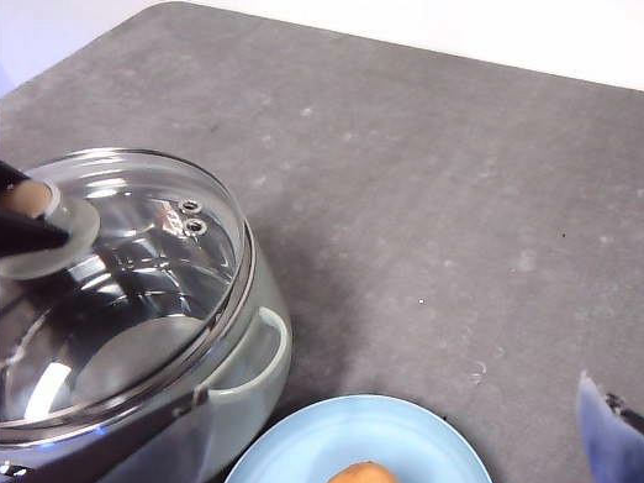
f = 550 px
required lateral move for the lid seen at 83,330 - left
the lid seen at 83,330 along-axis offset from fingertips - 12.5 in
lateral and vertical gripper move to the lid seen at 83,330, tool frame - left 10.5 in, down 5.0 in
